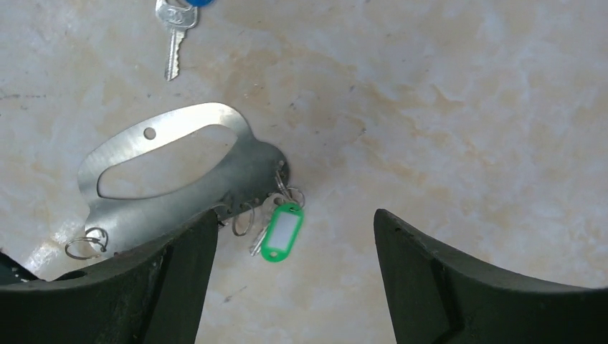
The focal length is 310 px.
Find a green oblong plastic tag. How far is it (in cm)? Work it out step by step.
Pixel: (287, 215)
Opposite edges: (270, 261), (293, 203)
Size in the image = sqrt((293 - 270)^2 + (261 - 203)^2) = 62 px
True size ≈ 4.8 cm
Distance = focal length * true size / size in the image = 310 * 4.8 / 62 = 24.0 cm
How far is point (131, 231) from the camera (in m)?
0.221
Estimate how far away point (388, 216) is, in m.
0.132
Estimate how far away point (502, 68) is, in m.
0.213
